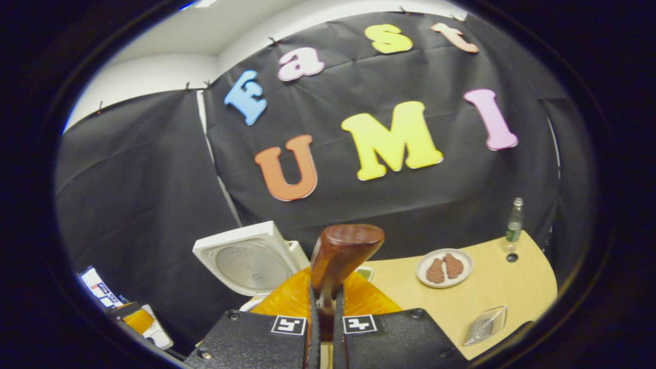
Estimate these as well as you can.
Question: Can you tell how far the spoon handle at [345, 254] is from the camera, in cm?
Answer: 7.5 centimetres.

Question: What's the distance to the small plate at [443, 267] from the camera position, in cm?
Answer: 47.9 centimetres from the camera.

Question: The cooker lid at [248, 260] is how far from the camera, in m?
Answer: The depth is 0.328 metres.

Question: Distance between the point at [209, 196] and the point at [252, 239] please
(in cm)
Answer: They're about 67.7 centimetres apart.

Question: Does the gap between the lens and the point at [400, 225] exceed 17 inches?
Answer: yes

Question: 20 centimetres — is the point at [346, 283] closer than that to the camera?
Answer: yes

